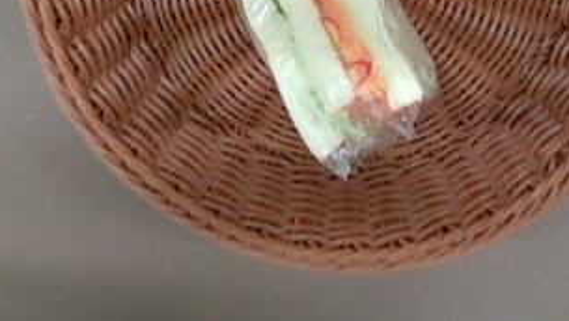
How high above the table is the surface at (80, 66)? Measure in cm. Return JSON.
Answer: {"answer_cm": 4.8}
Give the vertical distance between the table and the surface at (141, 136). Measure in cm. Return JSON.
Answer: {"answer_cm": 4.3}
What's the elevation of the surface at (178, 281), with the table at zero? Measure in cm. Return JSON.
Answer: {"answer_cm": 0.0}
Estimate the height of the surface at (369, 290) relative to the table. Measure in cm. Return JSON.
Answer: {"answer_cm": 0.0}
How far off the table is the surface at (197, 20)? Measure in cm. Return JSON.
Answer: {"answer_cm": 1.5}
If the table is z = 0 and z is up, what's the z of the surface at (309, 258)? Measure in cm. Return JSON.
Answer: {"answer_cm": 5.5}
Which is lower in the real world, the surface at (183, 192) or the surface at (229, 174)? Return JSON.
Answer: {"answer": "surface at (229, 174)"}
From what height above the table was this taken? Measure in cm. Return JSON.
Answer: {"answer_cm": 36.9}
